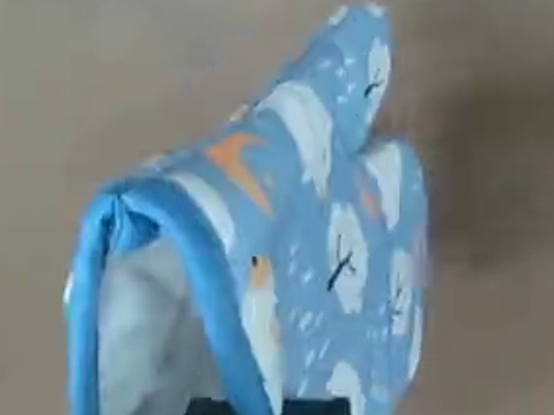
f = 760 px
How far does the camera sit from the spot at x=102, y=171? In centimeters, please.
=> 51.6 cm
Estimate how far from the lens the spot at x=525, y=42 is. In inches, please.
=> 16.5 in
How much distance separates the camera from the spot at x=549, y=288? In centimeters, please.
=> 47.8 cm
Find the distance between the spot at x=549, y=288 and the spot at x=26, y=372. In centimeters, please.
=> 40.0 cm
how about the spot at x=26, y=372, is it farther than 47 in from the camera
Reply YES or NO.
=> NO
